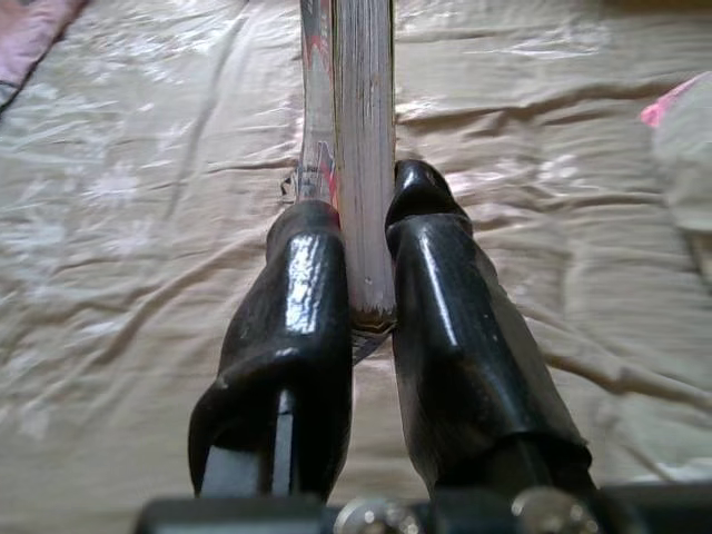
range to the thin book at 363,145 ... 79 millimeters
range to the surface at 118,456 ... 369 millimeters
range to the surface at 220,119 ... 618 millimeters
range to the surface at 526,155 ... 512 millimeters
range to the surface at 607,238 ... 432 millimeters
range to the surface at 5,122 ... 679 millimeters
